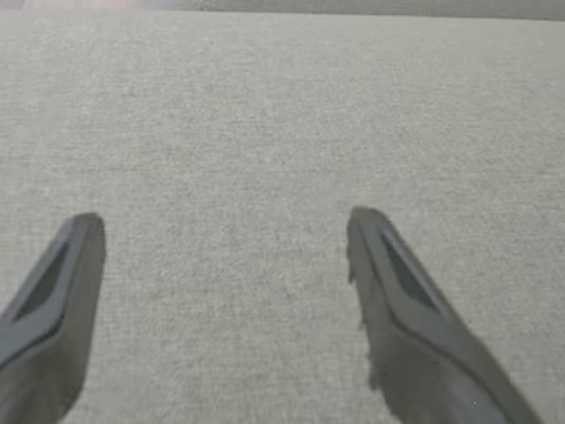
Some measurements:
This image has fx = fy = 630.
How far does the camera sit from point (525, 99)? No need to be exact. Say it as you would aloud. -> Fourteen inches
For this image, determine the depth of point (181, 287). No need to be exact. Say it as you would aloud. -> Nine inches
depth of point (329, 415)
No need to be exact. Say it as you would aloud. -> Eight inches
